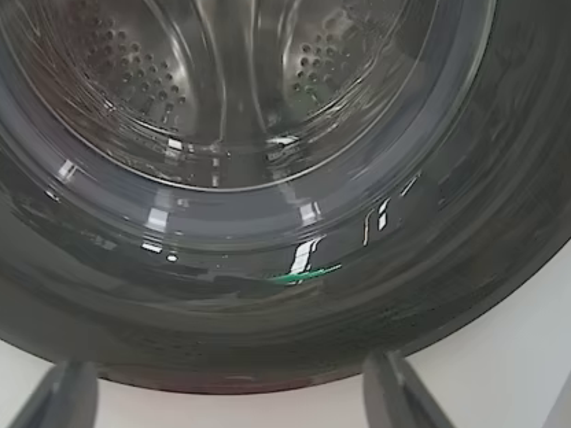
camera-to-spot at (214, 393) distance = 0.473 m
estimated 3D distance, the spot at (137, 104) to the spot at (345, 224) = 0.159 m
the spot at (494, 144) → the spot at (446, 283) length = 0.093 m
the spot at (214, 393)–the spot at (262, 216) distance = 0.133 m
